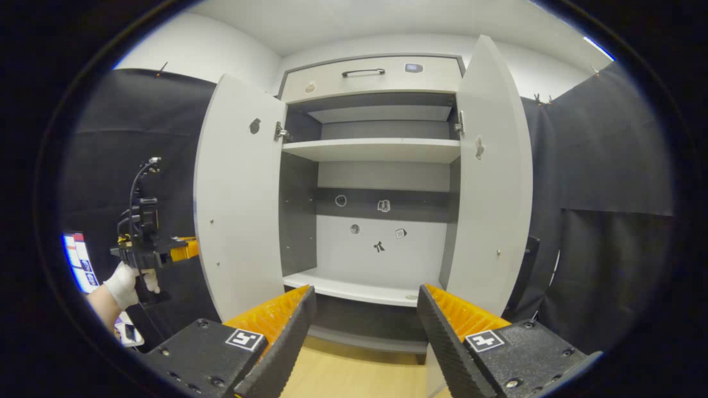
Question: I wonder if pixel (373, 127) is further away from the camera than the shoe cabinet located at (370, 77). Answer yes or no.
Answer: yes

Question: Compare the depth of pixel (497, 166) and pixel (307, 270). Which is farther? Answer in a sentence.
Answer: Pixel (307, 270) is the more distant one.

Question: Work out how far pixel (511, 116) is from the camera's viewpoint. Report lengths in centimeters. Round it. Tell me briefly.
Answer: Maybe 9 centimetres.

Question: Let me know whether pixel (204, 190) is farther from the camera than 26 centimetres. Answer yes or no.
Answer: no

